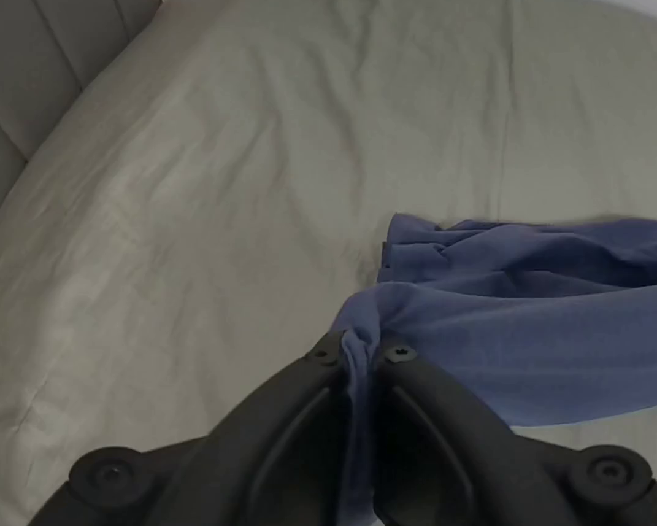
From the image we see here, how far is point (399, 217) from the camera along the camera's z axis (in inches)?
10.23

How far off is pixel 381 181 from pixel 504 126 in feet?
0.468

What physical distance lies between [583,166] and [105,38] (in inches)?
29.10

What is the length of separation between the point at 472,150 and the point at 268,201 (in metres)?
0.187

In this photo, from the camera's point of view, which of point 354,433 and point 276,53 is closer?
point 354,433

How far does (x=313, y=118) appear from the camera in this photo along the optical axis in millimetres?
321

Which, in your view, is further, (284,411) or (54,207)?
(54,207)

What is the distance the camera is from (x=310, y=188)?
28.7 centimetres

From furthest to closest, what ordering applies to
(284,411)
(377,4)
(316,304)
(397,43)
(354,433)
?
(377,4) → (397,43) → (316,304) → (354,433) → (284,411)

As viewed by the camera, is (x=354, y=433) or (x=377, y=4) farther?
(x=377, y=4)

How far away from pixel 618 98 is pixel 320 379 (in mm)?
466

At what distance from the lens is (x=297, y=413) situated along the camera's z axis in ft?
0.249

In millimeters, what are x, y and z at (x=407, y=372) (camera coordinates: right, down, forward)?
(19, 28, 86)

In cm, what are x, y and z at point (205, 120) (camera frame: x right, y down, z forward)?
(-13.7, -14.8, 34.2)

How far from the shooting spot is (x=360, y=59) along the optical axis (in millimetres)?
357

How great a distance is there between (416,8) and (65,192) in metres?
0.535

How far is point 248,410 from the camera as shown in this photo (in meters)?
0.076

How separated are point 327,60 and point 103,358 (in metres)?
0.384

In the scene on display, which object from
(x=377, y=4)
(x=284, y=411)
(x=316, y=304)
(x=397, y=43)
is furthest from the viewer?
(x=377, y=4)

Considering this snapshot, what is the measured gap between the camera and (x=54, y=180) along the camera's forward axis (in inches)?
13.51

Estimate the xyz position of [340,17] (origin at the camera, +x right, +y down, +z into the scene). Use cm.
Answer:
(1.1, -34.2, 40.7)

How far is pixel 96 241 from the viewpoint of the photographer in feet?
0.964

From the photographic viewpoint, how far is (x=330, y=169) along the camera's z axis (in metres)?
0.293
